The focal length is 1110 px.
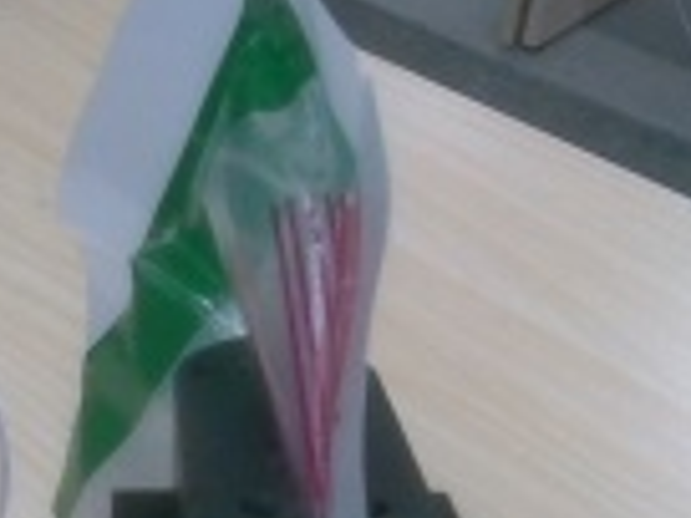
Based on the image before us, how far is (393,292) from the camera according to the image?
450 millimetres

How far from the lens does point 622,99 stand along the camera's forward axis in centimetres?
178.4

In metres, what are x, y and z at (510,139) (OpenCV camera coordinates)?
(0.074, -0.054, 0.540)

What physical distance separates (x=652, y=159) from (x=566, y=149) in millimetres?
1177

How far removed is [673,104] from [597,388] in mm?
1439

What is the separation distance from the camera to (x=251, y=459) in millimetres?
88

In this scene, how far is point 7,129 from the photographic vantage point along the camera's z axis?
511mm

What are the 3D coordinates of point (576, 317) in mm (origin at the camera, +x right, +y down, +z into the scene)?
(87, 24, 448)

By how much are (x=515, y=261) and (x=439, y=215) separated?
0.04m

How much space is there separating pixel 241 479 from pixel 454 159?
0.45 meters

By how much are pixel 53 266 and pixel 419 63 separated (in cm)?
143.1

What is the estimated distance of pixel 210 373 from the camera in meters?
0.11

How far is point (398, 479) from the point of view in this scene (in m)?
0.09

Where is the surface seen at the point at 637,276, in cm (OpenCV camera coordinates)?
(11.5, 0.8, 47.2)

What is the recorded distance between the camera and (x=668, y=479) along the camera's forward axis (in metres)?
0.39

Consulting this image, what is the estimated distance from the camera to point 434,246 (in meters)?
0.47

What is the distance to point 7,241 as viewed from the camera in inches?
17.71
